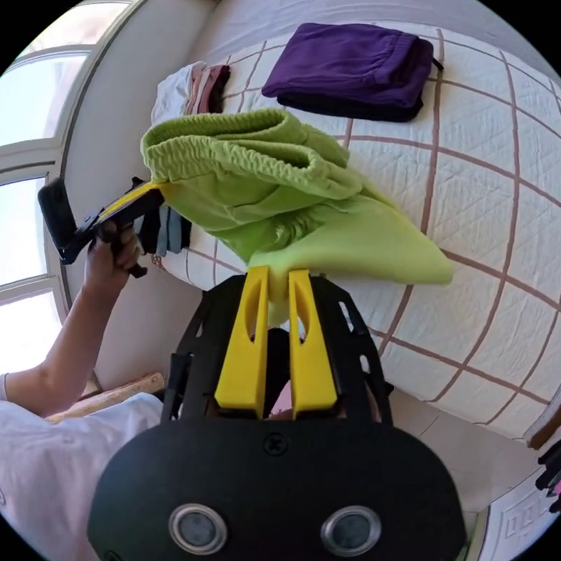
The estimated depth of point (237,391) from the camera is 6.0 cm.
In the comparison between point (431,335) and point (350,367), the closer to the camera is point (350,367).
From the lens, point (345,371) is about 6.6 cm away.
Point (435,183) has a depth from the camera of 21.4 cm.
Point (361,295) appears at a camera distance of 30.9 cm.
The scene depth at point (459,303) is 21.7 cm.
The 3D distance between point (431,335) and point (459,303) comes to 6.7 cm.
